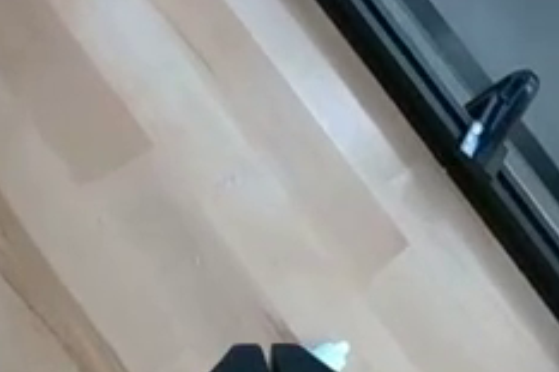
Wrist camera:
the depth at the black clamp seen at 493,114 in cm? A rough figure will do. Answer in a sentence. It's roughly 41 cm from the lens.
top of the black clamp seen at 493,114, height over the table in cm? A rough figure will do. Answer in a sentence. It reaches 4 cm.
